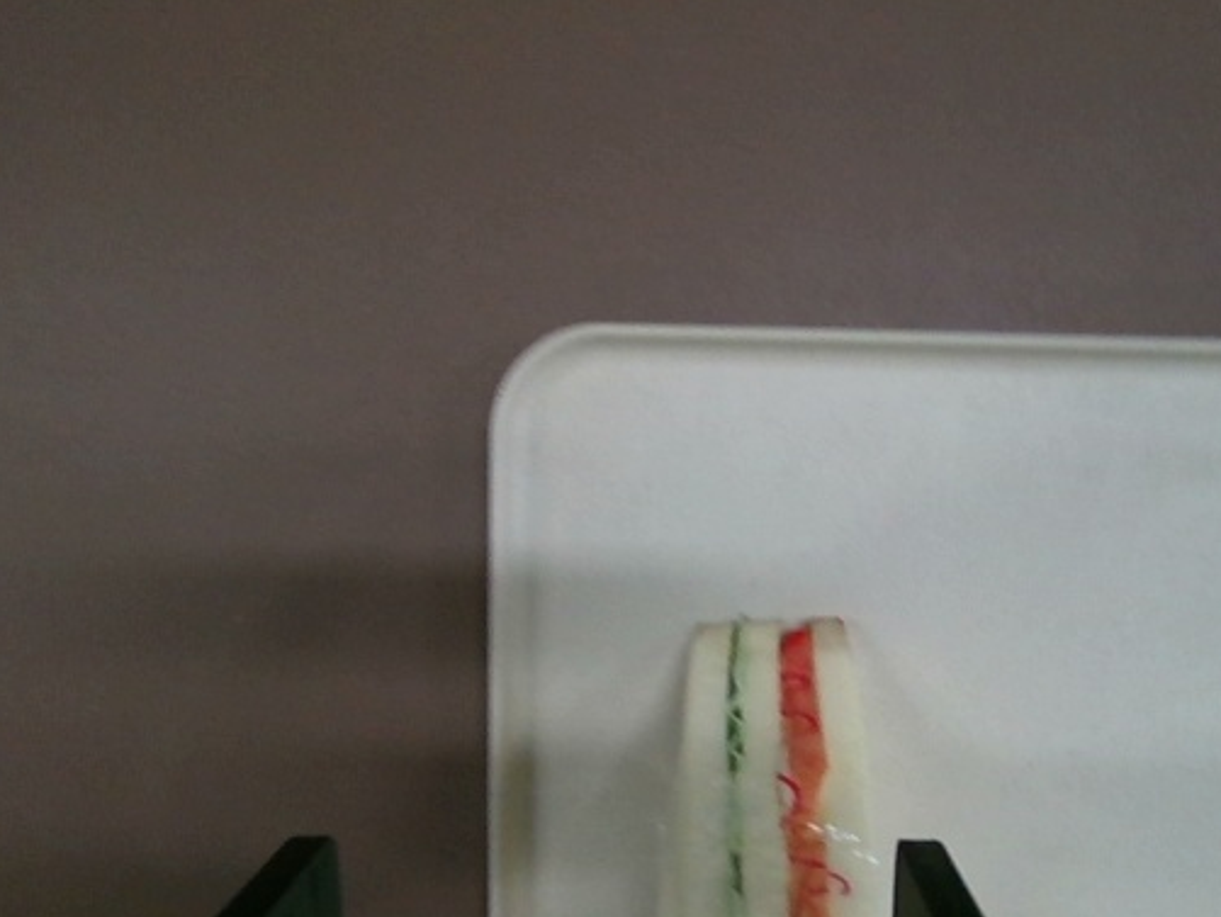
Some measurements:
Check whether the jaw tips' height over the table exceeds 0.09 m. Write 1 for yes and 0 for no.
1.

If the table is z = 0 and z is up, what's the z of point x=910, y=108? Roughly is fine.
Approximately 0.00 m.

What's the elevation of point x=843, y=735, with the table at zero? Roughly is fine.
Approximately 0.05 m.

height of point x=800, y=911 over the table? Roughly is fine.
Approximately 0.08 m.

